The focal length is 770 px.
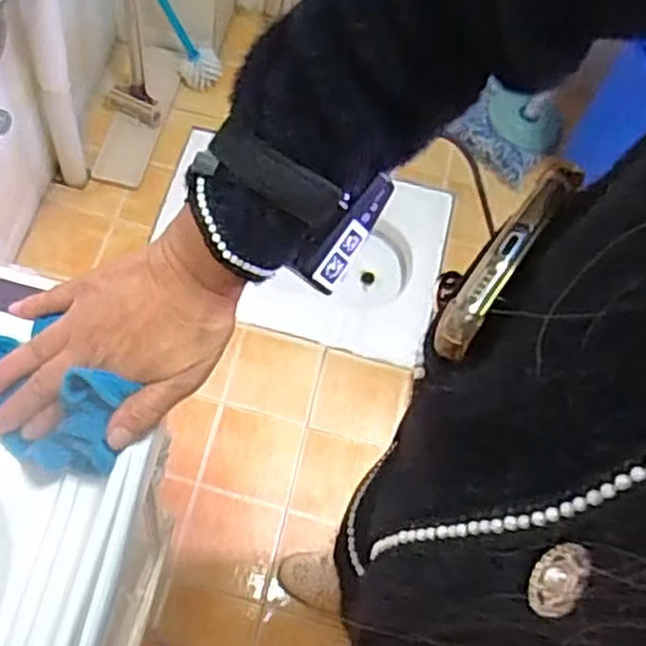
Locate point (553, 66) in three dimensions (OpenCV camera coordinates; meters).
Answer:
(0.092, -0.105, 0.332)

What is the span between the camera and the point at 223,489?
1.306m

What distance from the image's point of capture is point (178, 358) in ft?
1.311

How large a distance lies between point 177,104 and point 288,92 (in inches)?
56.54

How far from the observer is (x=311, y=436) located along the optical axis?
136.1 cm

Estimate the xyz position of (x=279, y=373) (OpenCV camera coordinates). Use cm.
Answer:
(-8.5, 9.3, 139.7)

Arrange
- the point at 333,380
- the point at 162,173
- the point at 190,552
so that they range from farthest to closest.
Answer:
the point at 162,173 → the point at 333,380 → the point at 190,552

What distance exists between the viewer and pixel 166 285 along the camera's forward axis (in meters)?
0.396

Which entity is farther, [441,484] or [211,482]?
[211,482]

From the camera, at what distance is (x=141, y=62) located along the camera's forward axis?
1679mm

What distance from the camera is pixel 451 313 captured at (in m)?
0.252

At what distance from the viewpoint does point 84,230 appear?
151.8cm

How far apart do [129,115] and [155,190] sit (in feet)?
0.596

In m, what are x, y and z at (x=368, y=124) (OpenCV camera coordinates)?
(0.019, -0.089, 0.353)

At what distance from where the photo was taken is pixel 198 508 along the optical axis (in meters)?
1.281

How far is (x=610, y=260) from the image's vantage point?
0.644 ft

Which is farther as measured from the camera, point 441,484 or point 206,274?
point 206,274

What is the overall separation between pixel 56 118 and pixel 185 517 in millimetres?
774

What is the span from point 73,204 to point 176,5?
48.3 cm

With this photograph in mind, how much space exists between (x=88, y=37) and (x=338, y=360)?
0.877m

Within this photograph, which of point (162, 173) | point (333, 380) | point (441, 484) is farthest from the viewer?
point (162, 173)

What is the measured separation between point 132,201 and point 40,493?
1.180 metres
